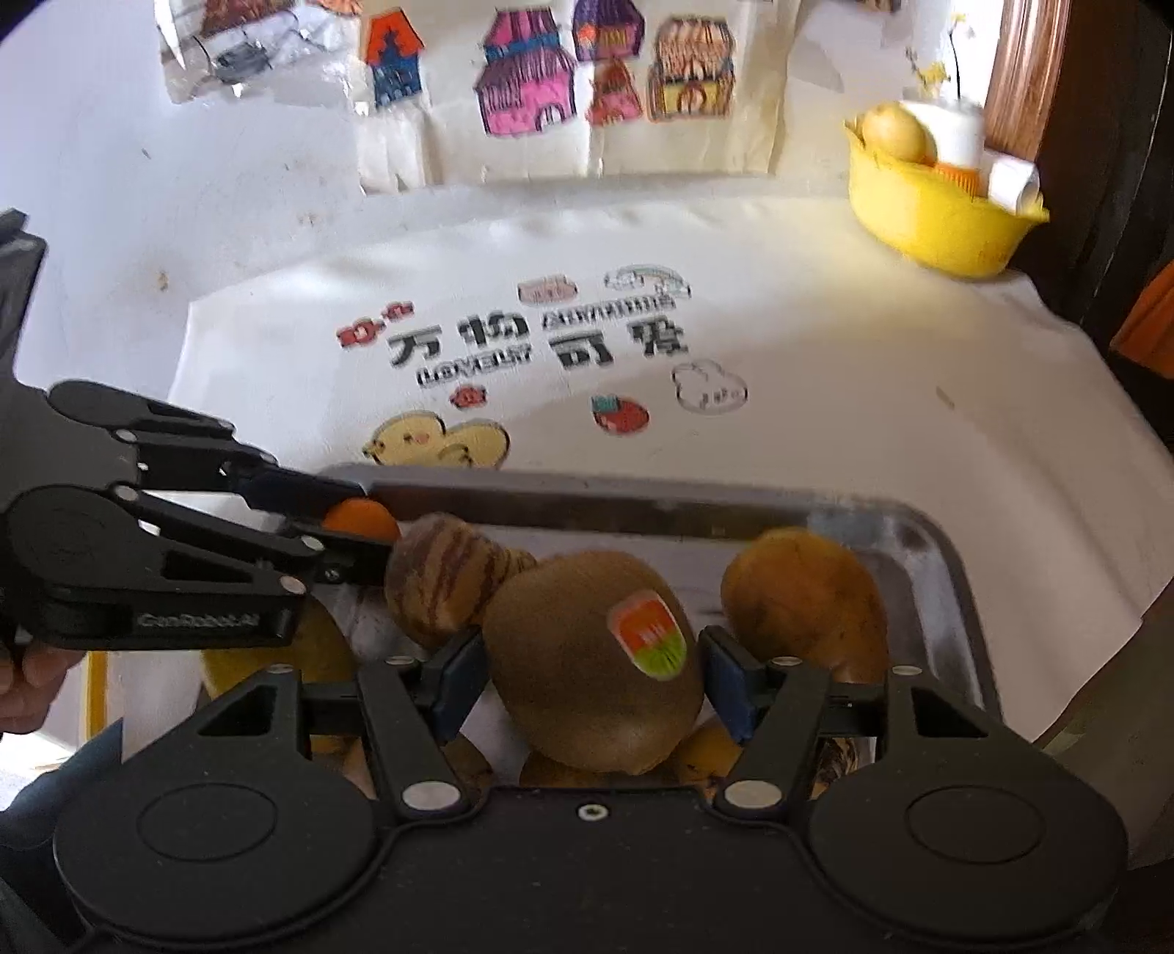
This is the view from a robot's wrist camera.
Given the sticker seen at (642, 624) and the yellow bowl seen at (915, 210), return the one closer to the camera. sticker
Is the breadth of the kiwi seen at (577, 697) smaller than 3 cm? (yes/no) No
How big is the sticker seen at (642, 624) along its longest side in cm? 2.0
